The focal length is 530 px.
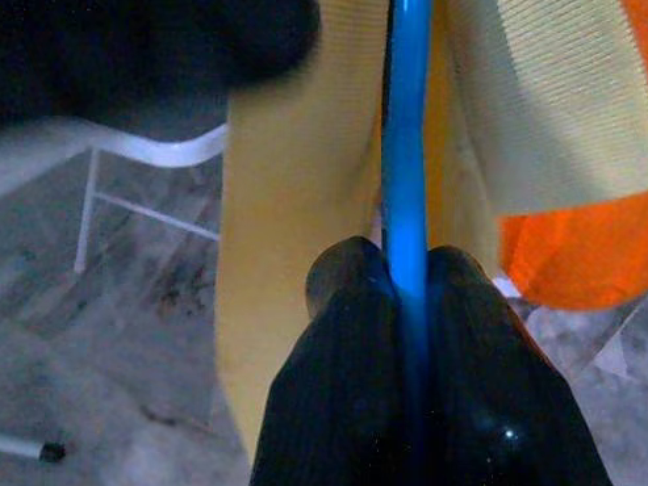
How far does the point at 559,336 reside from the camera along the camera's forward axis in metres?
0.976

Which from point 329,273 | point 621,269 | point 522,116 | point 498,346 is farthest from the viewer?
point 621,269

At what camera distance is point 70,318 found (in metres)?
1.047

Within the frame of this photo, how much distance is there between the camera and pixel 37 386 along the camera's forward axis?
94.0 centimetres

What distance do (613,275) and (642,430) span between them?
1.059 feet

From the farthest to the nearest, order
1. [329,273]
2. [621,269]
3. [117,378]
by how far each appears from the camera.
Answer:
[117,378] → [621,269] → [329,273]

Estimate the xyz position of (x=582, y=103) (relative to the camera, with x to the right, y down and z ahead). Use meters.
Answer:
(0.051, -0.027, 0.100)

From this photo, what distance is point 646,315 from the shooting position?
3.297 feet

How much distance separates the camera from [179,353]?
972mm

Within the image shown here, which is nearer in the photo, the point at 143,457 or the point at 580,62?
the point at 580,62

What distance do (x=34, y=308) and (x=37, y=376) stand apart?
6.67 inches

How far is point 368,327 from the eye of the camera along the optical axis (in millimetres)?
66

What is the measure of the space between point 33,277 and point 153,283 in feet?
0.833

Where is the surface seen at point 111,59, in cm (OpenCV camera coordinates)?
(-2.5, -2.2, 6.5)

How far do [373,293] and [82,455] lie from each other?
932mm

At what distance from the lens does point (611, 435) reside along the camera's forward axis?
32.46 inches

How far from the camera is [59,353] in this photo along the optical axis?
3.237 ft

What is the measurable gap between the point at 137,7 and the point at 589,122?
3.30 inches

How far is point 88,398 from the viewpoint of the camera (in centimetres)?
91.9

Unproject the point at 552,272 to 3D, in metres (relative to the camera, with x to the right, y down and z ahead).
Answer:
(0.315, 0.040, 0.702)

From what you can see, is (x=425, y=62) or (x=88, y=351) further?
(x=88, y=351)

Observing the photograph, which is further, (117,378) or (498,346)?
(117,378)
